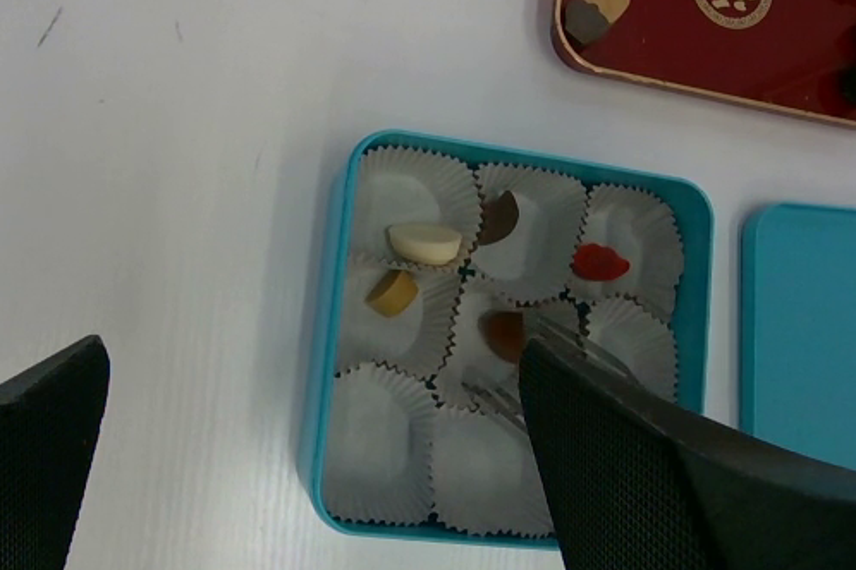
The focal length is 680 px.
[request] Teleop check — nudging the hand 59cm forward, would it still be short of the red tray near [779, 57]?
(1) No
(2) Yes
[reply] (1)
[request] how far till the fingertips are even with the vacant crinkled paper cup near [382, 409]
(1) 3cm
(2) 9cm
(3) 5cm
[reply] (2)
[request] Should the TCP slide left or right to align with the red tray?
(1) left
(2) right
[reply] (2)
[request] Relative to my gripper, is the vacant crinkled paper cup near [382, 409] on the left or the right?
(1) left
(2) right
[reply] (2)
